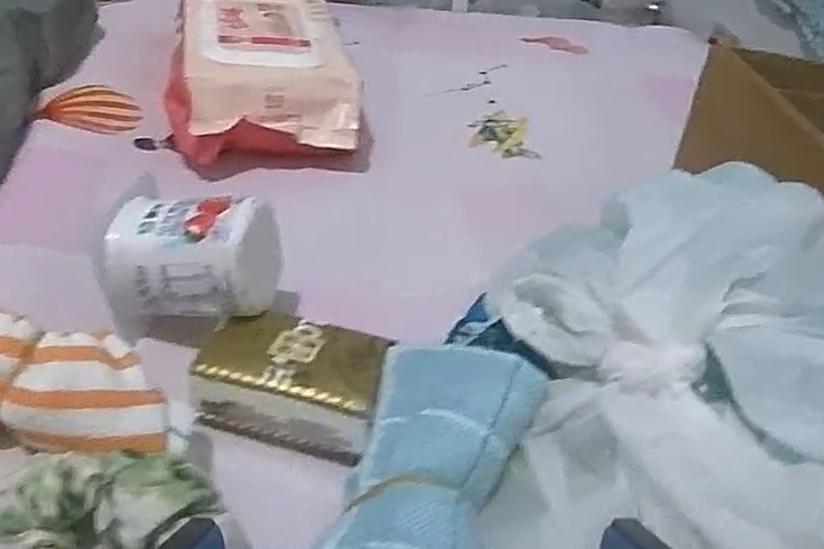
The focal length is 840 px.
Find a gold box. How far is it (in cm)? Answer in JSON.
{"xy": [293, 377], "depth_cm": 31.8}
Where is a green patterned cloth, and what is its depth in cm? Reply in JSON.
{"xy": [102, 501], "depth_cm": 25.9}
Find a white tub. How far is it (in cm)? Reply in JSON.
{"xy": [192, 254], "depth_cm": 32.6}
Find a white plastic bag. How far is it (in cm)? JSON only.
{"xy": [731, 383], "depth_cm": 25.0}
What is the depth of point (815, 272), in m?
0.273
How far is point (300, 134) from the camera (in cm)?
47.5
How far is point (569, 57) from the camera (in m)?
0.688
